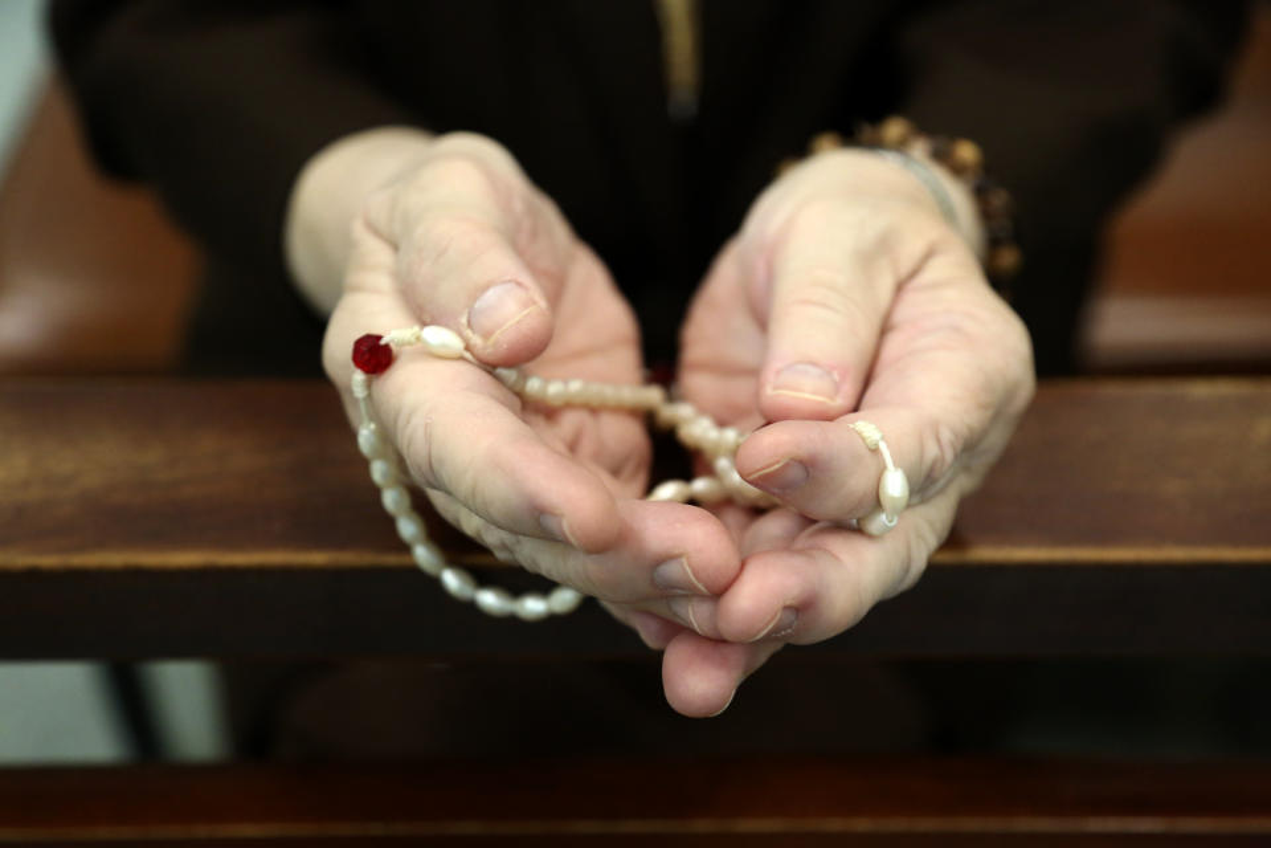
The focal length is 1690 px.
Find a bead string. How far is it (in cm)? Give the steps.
Location: (569, 396)
Endpoints: (359, 444), (907, 484)
Apparent size = sqrt((907 - 359)**2 + (484 - 444)**2) = 549 px
True size ~ 15.0 cm
Depth = focal length * true size / apparent size = 1690 * 15.0 / 549 = 46.2 cm
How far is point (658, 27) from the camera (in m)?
0.681
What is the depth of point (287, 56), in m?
0.688
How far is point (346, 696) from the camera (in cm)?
69.6
